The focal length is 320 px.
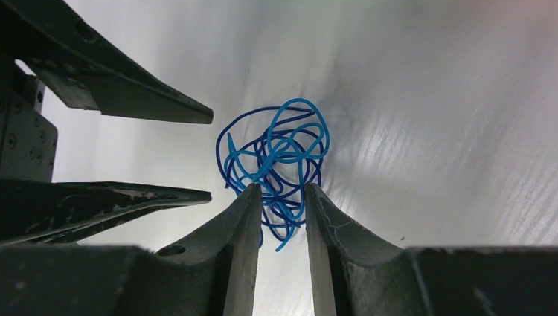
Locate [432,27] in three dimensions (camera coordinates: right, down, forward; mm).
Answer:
(70, -59, 142)

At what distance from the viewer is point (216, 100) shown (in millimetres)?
216

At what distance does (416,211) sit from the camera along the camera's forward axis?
153mm

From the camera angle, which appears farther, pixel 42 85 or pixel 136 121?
pixel 136 121

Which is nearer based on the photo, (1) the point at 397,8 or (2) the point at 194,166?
(1) the point at 397,8

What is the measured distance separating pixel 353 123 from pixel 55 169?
34.4cm

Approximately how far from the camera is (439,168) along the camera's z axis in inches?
5.75

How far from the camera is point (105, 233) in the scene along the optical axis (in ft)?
1.02

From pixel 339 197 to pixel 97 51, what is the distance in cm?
13.2

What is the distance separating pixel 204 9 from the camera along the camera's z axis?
0.21m

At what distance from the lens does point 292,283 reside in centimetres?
19.7

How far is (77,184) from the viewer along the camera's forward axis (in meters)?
0.12

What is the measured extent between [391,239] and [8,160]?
0.17m

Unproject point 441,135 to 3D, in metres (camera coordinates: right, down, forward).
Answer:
(0.074, -0.010, 0.144)

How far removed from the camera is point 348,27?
163 millimetres

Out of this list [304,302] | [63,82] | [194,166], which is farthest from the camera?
[194,166]

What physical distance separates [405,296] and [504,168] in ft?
0.42

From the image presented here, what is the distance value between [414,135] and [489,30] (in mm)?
53

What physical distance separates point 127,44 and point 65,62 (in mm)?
157

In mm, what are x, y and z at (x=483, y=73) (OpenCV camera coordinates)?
(87, -36, 133)

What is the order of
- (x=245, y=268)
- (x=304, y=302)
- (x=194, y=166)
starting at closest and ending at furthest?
(x=245, y=268) < (x=304, y=302) < (x=194, y=166)

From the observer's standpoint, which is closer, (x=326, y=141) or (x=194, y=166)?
(x=326, y=141)

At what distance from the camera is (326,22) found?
0.556ft
